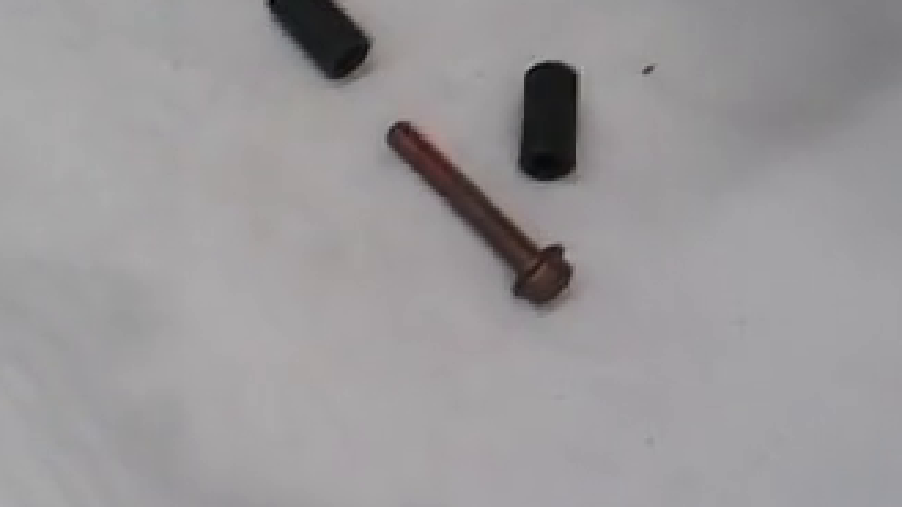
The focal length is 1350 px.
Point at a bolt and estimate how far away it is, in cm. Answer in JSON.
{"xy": [546, 272], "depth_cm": 39.4}
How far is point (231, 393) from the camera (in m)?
0.384
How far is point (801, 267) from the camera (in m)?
0.419
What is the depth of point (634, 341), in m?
0.403
